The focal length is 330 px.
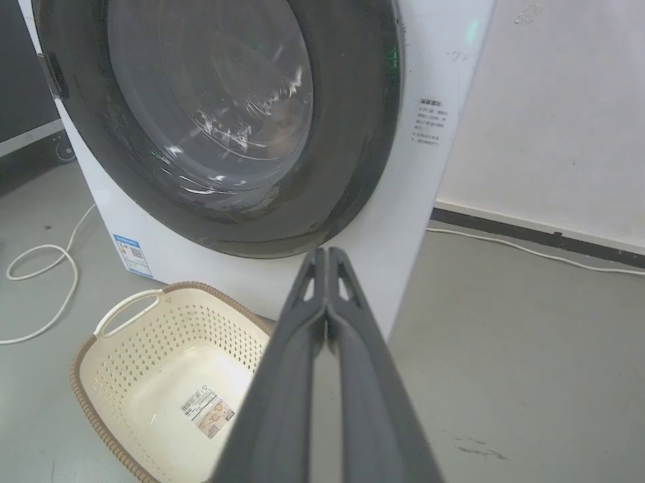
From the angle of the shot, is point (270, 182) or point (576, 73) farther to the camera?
point (576, 73)

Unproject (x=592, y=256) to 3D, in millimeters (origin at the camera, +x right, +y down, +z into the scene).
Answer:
(757, 43, 907)

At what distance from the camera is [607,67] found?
667mm

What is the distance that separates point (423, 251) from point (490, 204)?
0.237 m

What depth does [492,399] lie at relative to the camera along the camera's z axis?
23.74 inches

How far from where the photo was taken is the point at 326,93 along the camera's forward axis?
32.5 cm

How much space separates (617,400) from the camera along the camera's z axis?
604 millimetres

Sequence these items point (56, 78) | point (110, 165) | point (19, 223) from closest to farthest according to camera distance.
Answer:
point (56, 78) → point (110, 165) → point (19, 223)

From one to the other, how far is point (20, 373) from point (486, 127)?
1.138 m

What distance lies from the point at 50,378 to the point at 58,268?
0.321 meters

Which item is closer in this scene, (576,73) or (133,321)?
(133,321)

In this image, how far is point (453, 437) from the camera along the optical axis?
0.550m

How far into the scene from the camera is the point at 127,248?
69.8 centimetres

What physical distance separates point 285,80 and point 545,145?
0.710 m

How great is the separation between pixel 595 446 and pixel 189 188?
2.626 ft

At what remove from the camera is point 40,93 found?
39.96 inches

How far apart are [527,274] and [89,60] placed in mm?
1010

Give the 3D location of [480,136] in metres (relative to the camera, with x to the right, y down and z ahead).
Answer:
(0.402, -0.268, 0.832)

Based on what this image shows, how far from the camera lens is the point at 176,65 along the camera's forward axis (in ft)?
1.465

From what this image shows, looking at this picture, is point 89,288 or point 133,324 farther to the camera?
point 89,288

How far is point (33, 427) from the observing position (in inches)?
20.35

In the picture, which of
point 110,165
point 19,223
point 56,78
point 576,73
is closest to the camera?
point 56,78

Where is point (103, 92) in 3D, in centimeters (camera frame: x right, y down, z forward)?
(-31.1, -21.2, 45.2)
